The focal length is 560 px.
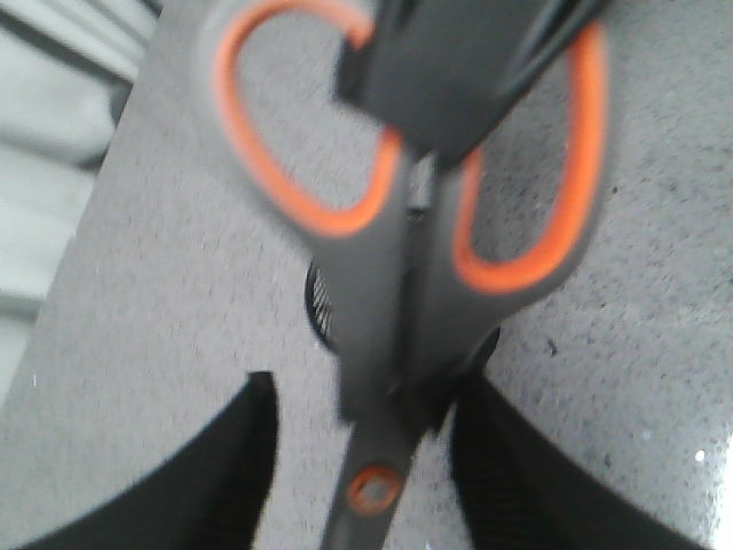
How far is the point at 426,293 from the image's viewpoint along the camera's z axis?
0.351ft

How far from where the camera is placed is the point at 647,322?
12.43 inches

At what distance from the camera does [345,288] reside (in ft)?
0.35

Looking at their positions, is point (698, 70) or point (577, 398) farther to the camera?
point (698, 70)

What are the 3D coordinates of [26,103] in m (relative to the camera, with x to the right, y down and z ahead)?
(-0.298, -0.130, 0.499)

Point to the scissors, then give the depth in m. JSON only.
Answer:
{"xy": [389, 288], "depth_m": 0.107}

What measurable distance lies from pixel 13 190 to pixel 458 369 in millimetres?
475

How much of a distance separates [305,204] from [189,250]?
39.0cm

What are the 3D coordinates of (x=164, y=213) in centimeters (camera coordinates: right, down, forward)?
(-17.6, -3.3, 49.2)

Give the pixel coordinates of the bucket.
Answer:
(321, 304)

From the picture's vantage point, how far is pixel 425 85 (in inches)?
3.55

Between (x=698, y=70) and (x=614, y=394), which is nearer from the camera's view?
(x=614, y=394)

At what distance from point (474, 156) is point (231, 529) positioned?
0.07 metres

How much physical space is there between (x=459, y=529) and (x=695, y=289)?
7.33 inches

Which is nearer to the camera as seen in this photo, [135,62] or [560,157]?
[560,157]

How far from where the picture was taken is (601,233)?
0.34m

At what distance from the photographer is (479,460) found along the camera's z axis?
0.310 feet

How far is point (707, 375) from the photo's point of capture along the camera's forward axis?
29.7cm

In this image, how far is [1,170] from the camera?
460 millimetres
